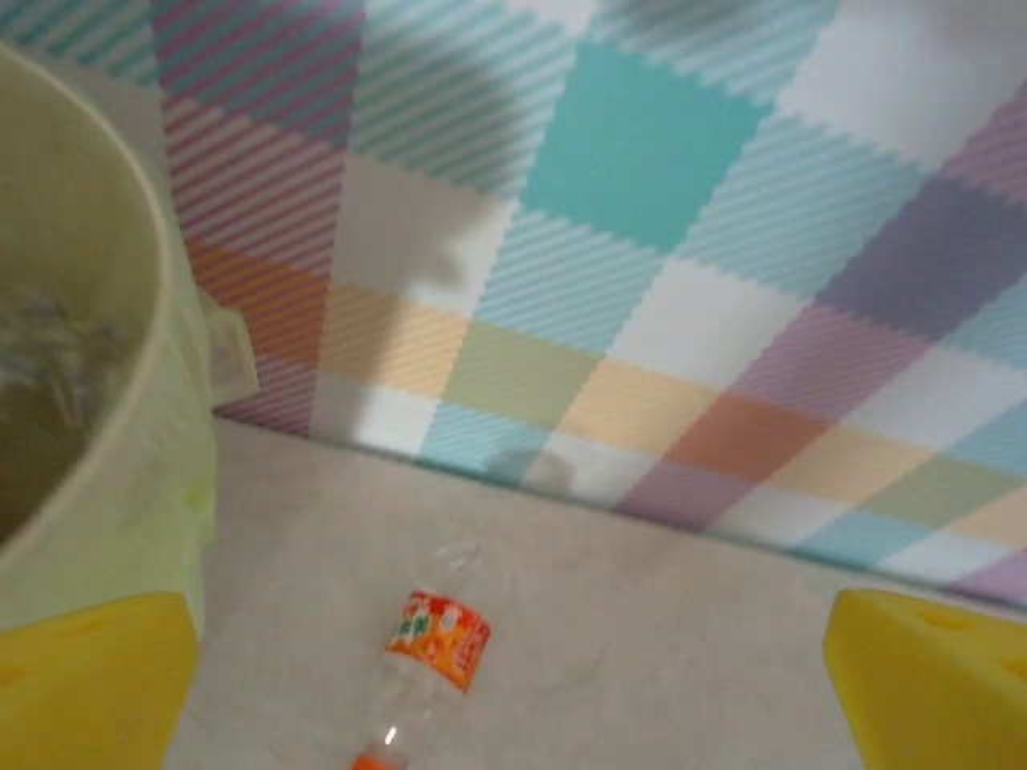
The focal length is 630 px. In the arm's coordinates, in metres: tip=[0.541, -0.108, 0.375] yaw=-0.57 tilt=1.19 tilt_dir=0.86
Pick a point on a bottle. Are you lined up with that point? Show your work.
Bottle: at (437, 640)
Where the gripper would land, going straight down: below the image
Offset right in the image ≈ 0.056 m
Offset up in the image ≈ 0.095 m
Image right, in the arm's axes = (cos(yaw), sin(yaw)) = (cos(-0.57), sin(-0.57)) = (0.842, -0.540)
Image up, in the arm's axes = (-sin(yaw), cos(yaw)) = (0.540, 0.842)
Move = offset right × image right + offset up × image up = 0.056 × (0.842, -0.540) + 0.095 × (0.540, 0.842) = (0.098, 0.050) m
New position = tip + move = (0.541, -0.108) + (0.098, 0.050) = (0.639, -0.058) m
Length of the move = √(0.098² + 0.050²) = 0.110 m
Lined up (within 0.02 m)? 0.110 ≥ 0.02, so no
